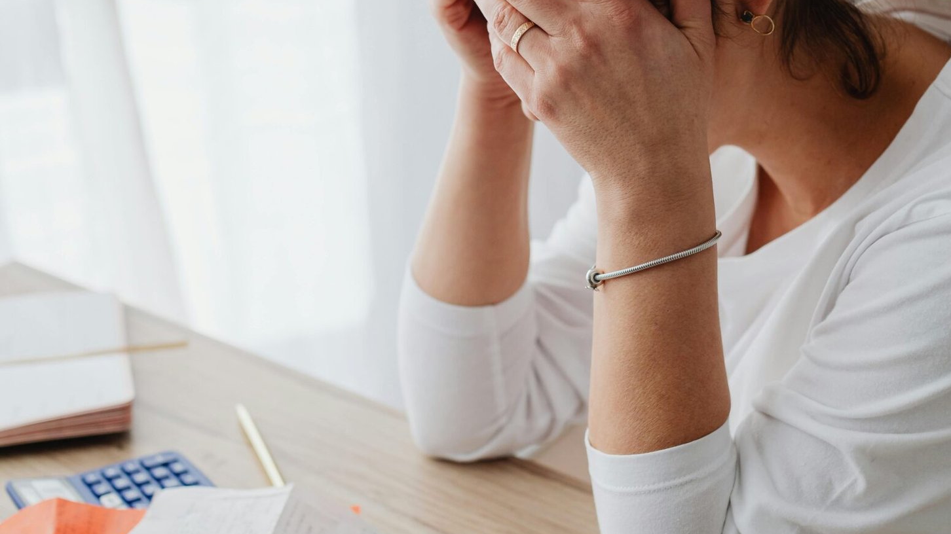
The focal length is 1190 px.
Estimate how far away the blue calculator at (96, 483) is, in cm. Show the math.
Edges: (15, 505), (201, 470)
Actual size ≈ 15.3 cm
Size in pixels = √((201 - 15)² + (505 - 470)²) = 189 px
Distance = focal length · actual size / size in pixels = 1190 · 15.3 / 189 = 96.3 cm
